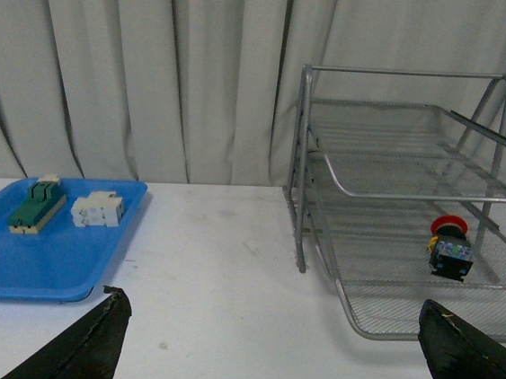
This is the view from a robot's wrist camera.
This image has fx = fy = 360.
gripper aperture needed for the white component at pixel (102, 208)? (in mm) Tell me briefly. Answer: Just about 87 mm.
